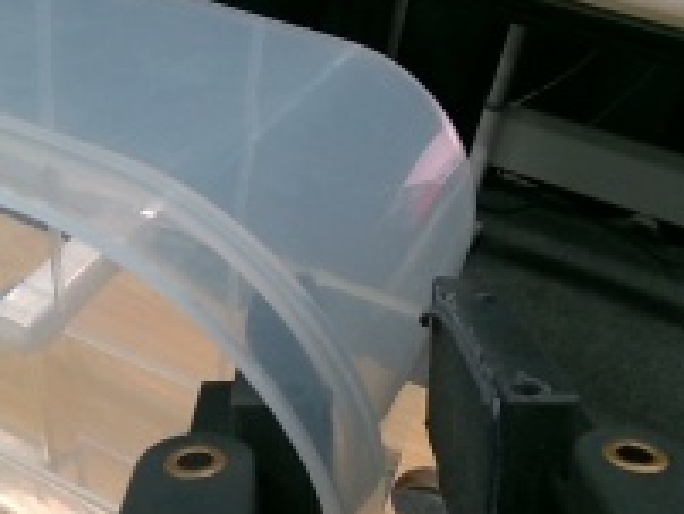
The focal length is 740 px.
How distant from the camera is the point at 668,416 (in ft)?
4.798

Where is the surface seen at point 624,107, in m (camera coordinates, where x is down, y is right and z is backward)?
(-0.340, 0.642, -1.725)

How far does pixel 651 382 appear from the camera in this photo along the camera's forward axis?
153.8 cm

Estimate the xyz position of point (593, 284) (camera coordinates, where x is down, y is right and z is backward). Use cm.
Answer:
(6.7, 60.5, -180.7)

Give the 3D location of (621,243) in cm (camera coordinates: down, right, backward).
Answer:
(-3.4, 73.5, -198.7)

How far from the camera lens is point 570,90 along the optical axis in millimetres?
1747

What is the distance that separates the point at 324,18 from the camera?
2.083 m

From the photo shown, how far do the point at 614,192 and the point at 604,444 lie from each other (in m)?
1.677

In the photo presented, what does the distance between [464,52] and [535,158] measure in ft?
1.519

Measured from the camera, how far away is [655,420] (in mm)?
1444

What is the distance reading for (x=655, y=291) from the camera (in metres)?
1.818

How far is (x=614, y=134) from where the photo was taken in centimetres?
162.7

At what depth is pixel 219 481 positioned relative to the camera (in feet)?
0.213

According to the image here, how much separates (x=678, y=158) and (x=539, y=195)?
581 millimetres

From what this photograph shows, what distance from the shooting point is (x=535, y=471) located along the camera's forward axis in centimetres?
7.5
